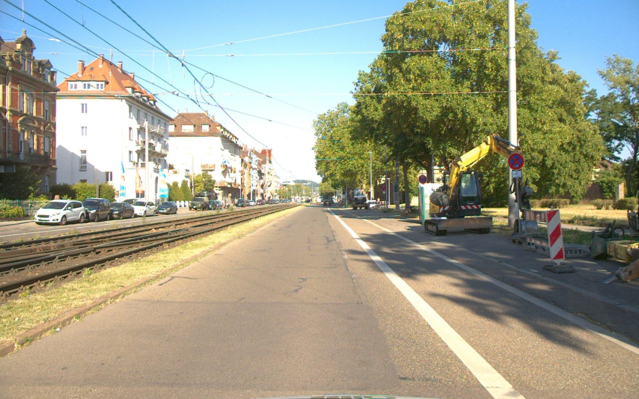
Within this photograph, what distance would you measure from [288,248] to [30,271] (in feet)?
24.2

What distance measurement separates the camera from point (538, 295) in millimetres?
9393

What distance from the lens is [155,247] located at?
53.5 ft

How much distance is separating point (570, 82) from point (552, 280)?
160 feet

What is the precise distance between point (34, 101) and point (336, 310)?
55.4 m

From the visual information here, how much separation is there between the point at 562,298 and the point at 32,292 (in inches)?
335

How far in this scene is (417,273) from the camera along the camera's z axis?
1169 centimetres

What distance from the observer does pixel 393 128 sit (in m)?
36.9

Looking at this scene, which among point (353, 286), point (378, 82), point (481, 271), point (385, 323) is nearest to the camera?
point (385, 323)

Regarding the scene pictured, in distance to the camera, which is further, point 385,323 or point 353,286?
point 353,286

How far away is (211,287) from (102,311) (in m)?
2.51

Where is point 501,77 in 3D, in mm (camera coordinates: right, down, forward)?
(10622, -6797, 32384)

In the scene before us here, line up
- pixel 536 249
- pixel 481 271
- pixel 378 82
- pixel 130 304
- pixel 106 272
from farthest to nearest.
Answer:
pixel 378 82
pixel 536 249
pixel 481 271
pixel 106 272
pixel 130 304

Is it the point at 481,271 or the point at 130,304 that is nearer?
the point at 130,304

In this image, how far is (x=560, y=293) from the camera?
30.5ft

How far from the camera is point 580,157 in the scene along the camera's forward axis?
159 feet

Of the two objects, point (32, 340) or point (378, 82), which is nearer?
point (32, 340)

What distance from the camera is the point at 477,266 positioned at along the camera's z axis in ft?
43.1

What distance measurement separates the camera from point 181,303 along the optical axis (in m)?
8.11

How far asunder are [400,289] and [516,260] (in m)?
5.31

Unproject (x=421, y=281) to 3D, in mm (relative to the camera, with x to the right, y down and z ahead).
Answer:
(1894, 1590, 10537)

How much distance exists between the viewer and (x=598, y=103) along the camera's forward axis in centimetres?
7921

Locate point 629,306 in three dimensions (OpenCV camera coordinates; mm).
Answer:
(4515, 1556, 7947)
